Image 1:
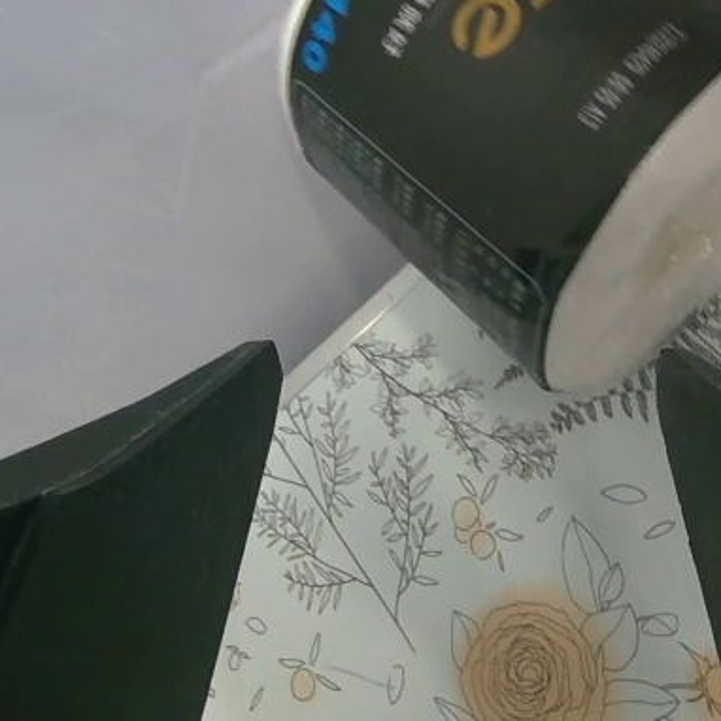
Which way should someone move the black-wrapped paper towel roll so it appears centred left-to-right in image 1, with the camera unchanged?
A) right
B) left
B) left

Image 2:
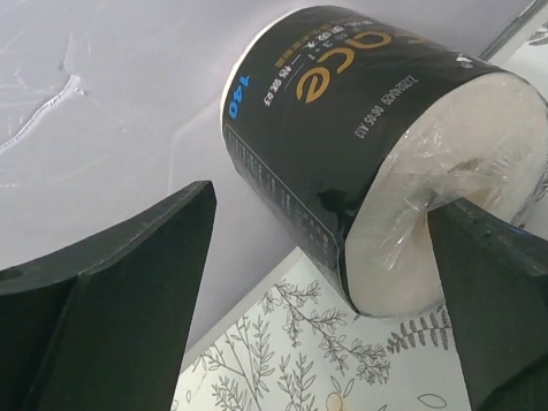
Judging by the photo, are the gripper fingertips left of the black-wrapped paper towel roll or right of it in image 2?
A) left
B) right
A) left

